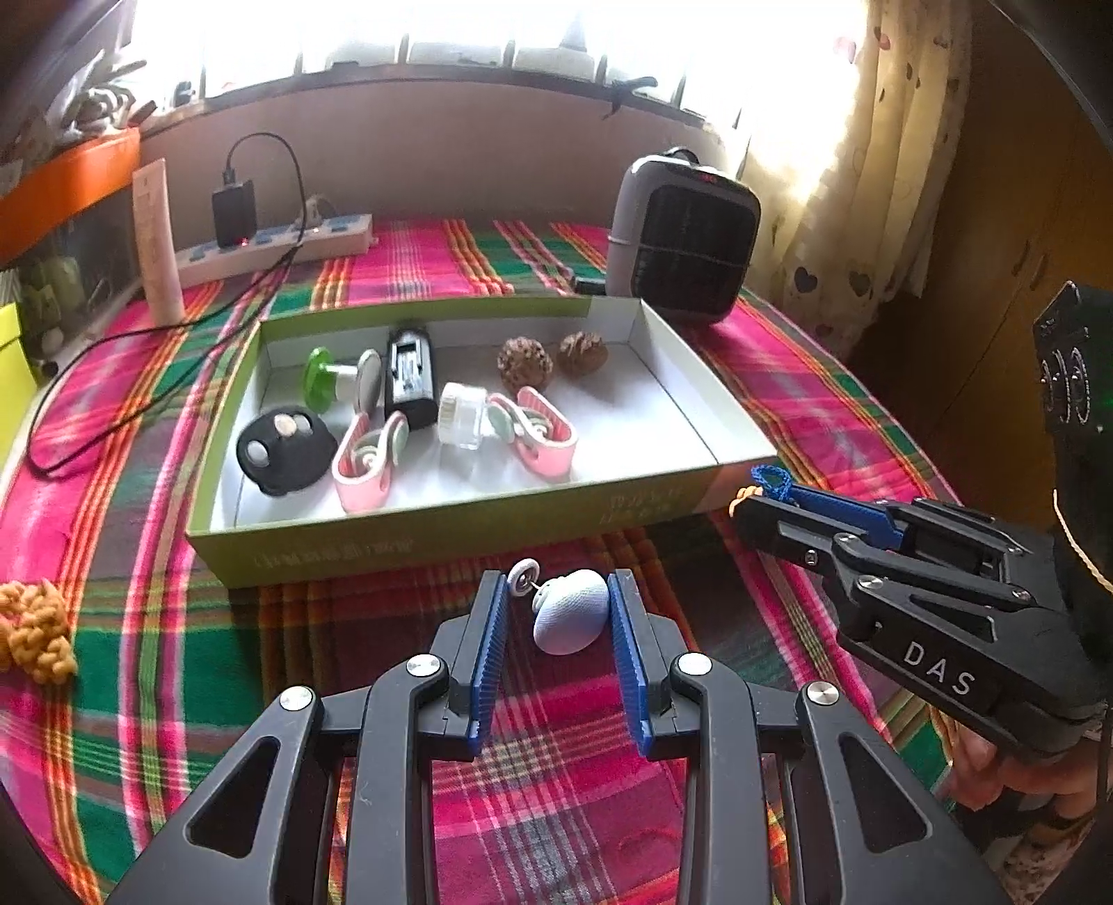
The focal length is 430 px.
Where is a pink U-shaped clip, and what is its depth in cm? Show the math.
Location: (547, 454)
Edge pixels: (513, 402), (569, 470)
Size in the image = √((569 − 513)² + (470 − 402)²) = 88 px
True size ≈ 4.0 cm
Depth = focal length × true size ÷ size in the image = 430 × 4.0 ÷ 88 = 19.5 cm
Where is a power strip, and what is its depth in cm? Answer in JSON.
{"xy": [341, 237], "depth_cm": 32.5}
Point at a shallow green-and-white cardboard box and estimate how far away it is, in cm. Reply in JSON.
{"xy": [666, 441], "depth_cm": 22.1}
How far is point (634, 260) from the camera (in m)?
0.282
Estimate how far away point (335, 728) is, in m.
0.061
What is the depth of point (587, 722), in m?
0.123
